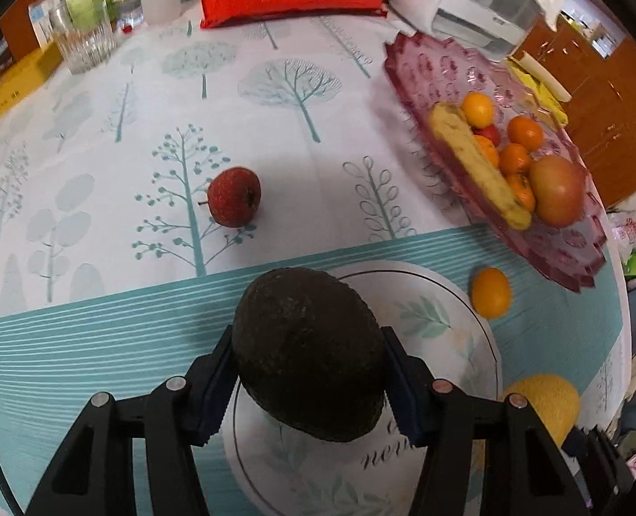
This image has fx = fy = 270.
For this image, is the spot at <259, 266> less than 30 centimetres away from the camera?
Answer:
Yep
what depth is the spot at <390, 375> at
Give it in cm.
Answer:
9.2
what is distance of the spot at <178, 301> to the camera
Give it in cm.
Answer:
14.6
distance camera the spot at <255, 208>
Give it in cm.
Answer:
15.9
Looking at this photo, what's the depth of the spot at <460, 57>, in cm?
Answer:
21.3
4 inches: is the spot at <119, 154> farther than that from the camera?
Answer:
Yep
